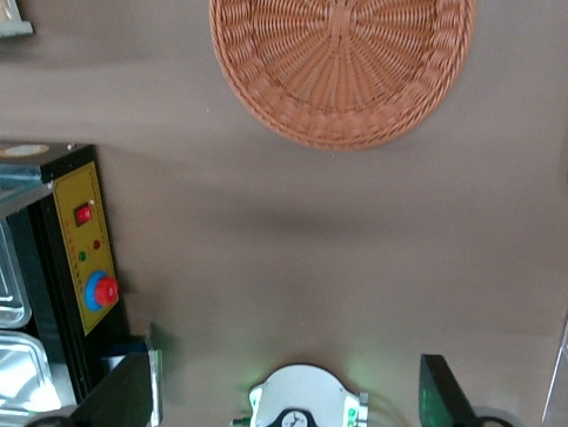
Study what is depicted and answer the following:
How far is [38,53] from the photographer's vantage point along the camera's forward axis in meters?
0.639

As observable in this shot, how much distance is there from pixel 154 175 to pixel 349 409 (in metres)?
0.490

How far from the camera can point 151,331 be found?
79.1cm

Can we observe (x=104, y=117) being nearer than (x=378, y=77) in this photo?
No

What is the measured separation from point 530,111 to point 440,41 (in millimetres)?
150

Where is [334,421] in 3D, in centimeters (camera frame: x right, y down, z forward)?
(7.7, 31.6, 68.4)

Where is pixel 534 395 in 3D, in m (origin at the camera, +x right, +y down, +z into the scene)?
(0.407, 0.297, 0.703)

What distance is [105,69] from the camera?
2.065 feet

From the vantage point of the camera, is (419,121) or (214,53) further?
(214,53)

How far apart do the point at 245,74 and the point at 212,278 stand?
324 mm

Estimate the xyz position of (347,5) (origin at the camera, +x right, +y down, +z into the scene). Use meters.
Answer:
(0.076, -0.247, 0.536)

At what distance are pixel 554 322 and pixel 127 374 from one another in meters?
0.693

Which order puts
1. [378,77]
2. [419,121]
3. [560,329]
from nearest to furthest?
1. [419,121]
2. [378,77]
3. [560,329]

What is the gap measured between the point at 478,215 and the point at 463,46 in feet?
0.775

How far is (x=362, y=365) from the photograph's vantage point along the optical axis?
74.0 cm

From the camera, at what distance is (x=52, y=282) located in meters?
0.623

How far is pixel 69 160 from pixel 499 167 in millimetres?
562

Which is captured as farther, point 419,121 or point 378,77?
point 378,77

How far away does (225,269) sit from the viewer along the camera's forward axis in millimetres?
716

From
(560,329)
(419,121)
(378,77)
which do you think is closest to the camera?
(419,121)

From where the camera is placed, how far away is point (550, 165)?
56.4 centimetres

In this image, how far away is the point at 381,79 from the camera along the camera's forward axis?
0.559m

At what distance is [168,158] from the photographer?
66.1cm
